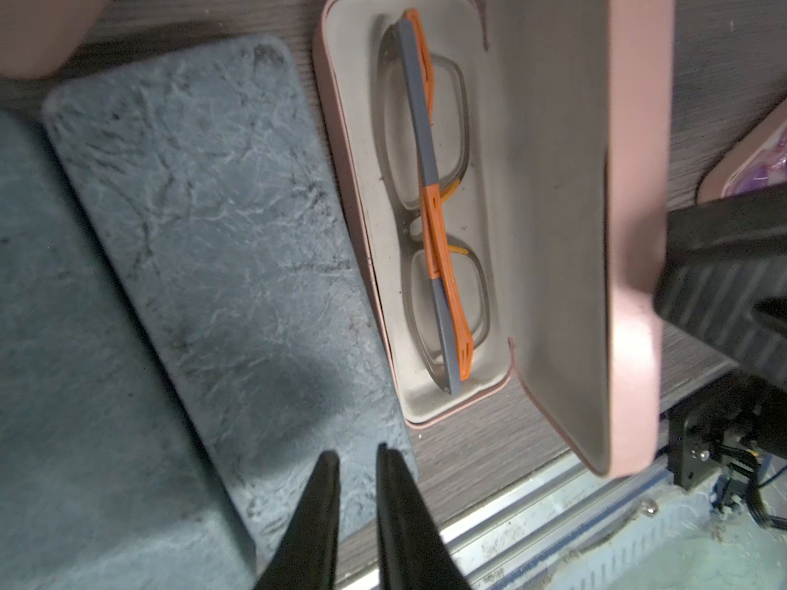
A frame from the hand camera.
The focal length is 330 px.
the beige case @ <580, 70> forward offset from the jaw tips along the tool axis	3 cm
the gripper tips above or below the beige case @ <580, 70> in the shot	below
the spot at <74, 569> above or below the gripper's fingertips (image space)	below
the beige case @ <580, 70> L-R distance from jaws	6 cm right
